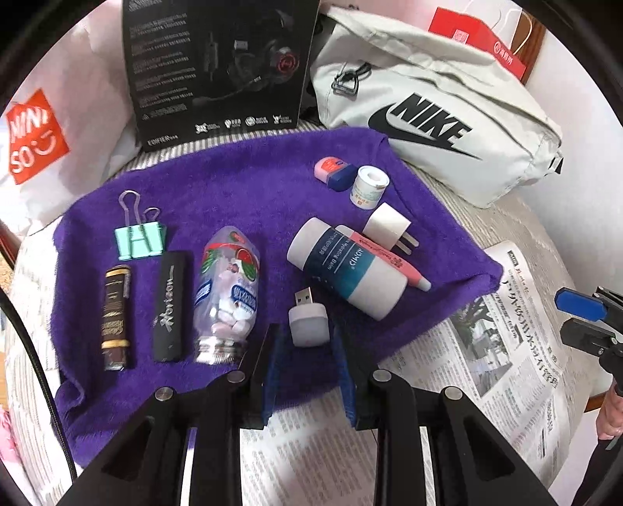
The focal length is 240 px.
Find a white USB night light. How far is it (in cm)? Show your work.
Position in the image: (307, 321)
Opposite edges: (304, 289), (312, 346)
Size in pixels = sqrt((312 - 304)**2 + (346 - 289)**2) = 58 px
True size ~ 3.5 cm
Depth = focal length * true size / size in pixels = 240 * 3.5 / 58 = 14.5 cm
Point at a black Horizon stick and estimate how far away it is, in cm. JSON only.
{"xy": [170, 307], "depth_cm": 13.4}
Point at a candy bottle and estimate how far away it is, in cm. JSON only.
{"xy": [227, 296], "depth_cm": 12.0}
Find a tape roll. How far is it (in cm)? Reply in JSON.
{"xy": [370, 186], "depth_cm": 19.3}
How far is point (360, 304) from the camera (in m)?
0.146
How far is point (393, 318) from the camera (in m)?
0.165
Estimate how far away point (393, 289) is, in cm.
13.9
